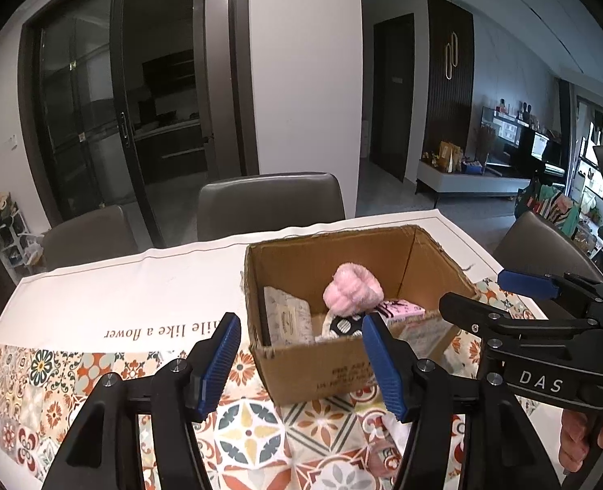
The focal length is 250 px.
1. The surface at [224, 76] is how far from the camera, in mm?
Approx. 1078 mm.
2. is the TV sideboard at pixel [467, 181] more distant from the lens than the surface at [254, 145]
Yes.
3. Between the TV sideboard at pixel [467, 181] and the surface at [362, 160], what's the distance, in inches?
Approx. 66.3 in.
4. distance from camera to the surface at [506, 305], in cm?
Approx. 36.5 cm.
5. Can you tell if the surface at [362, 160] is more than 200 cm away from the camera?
Yes.
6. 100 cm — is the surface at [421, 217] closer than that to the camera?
Yes.
